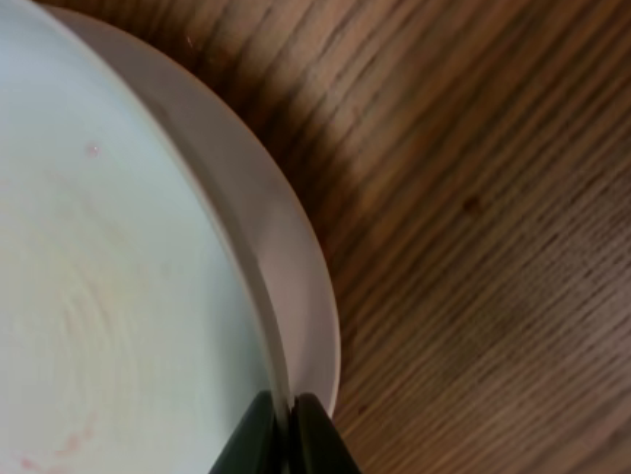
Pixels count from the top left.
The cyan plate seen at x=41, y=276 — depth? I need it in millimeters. Maybe 132 mm.
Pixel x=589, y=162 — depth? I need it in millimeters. Maybe 120 mm.
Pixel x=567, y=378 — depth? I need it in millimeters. Maybe 139 mm.
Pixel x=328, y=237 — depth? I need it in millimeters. Maybe 138 mm.
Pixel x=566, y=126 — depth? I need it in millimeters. Maybe 118 mm.
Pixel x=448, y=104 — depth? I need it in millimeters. Maybe 121 mm.
